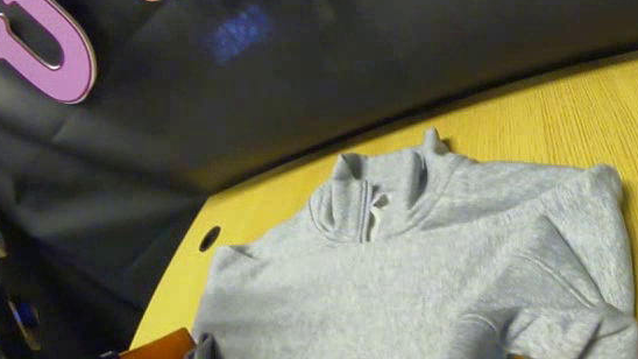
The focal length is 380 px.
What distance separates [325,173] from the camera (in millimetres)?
471

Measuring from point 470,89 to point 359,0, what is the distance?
0.165m

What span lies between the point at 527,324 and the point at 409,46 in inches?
12.96

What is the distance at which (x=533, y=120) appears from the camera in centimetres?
29.4

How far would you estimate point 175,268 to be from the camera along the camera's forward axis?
23.85 inches

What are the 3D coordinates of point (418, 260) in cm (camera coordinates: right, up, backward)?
(6.8, -6.4, -24.9)

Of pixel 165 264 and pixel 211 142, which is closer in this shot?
pixel 211 142

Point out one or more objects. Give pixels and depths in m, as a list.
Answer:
- sweatshirt (408, 283): 0.241 m

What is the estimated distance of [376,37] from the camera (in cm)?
37.3

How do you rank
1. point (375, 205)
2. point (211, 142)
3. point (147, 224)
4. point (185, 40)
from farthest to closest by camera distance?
point (147, 224), point (211, 142), point (185, 40), point (375, 205)

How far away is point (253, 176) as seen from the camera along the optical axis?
604 millimetres

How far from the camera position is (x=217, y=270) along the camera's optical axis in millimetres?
405

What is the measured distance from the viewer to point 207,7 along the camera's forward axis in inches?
15.42

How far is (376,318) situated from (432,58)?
0.969ft

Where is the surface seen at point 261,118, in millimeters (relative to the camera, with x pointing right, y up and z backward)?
(-80, 92, -496)

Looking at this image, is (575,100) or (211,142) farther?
(211,142)

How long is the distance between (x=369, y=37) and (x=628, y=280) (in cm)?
35.2

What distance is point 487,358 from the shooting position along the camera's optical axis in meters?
0.127
